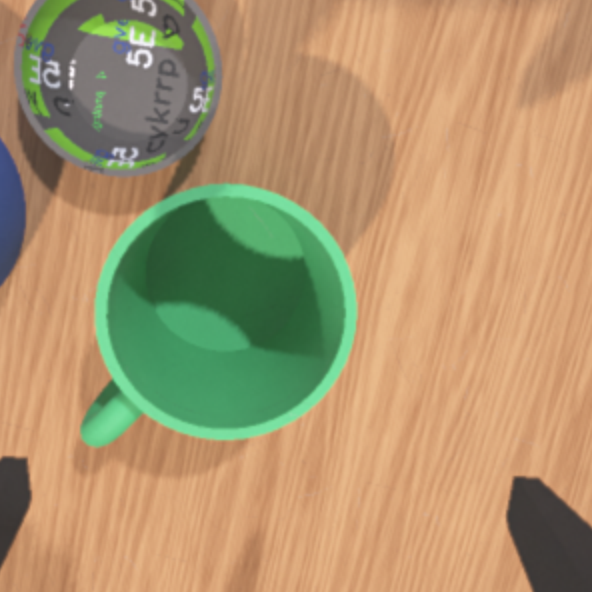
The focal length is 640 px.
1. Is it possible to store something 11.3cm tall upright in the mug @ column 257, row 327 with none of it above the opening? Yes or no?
No.
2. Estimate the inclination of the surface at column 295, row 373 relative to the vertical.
1°.
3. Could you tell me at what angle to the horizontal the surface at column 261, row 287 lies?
0°.
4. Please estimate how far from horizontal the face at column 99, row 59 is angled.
0°.
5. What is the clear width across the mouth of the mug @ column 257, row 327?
6.6cm.
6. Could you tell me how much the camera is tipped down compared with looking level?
77°.
